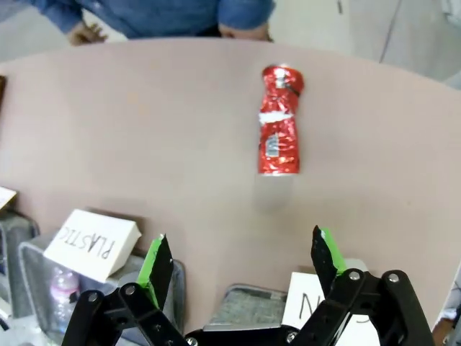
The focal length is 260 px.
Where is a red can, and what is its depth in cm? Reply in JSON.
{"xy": [279, 130], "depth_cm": 29.3}
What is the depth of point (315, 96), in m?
0.324
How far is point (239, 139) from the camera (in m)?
0.348
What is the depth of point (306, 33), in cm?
113.6
